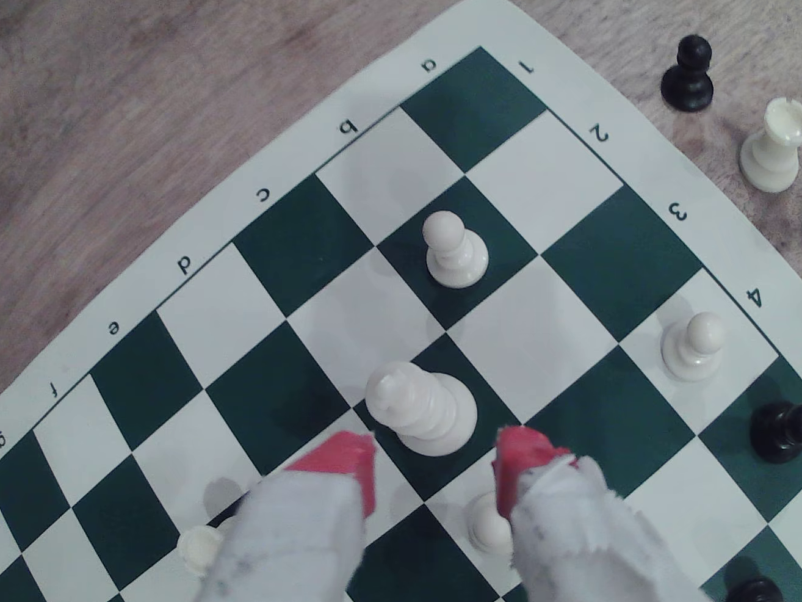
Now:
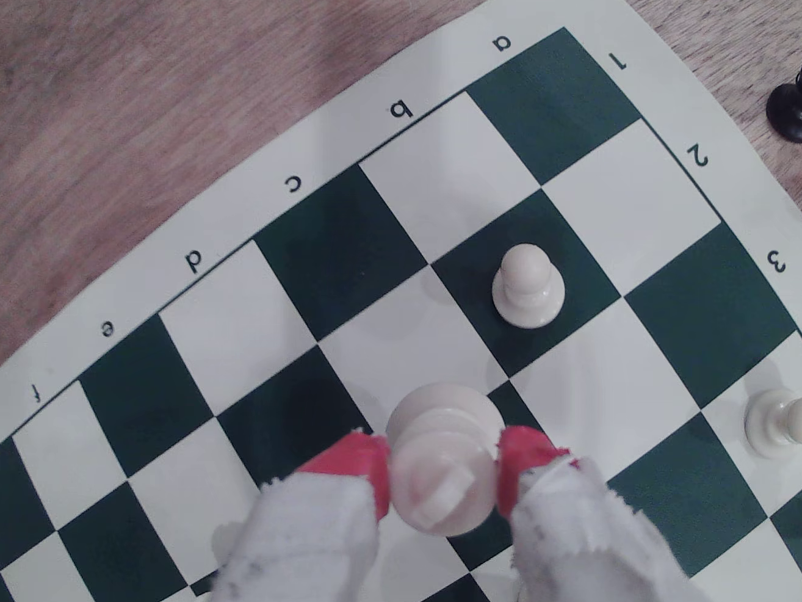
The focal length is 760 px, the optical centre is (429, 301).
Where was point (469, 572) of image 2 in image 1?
[424, 503]
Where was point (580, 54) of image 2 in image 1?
[494, 65]
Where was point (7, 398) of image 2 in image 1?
[28, 397]
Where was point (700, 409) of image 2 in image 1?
[618, 343]
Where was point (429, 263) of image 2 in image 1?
[375, 245]
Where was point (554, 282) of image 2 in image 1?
[474, 245]
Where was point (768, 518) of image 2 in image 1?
[696, 436]
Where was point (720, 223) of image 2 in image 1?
[623, 185]
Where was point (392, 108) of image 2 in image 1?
[341, 126]
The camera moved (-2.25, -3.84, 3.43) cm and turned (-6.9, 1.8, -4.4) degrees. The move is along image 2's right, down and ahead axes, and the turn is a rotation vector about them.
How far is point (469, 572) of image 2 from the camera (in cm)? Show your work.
Same point in image 1: (424, 503)
Lens distortion: too large to triangulate
Depth by eye ≈ 18.8 cm
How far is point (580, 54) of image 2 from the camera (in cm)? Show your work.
Same point in image 1: (494, 65)
Lens distortion: too large to triangulate
Depth by eye ≈ 20.9 cm
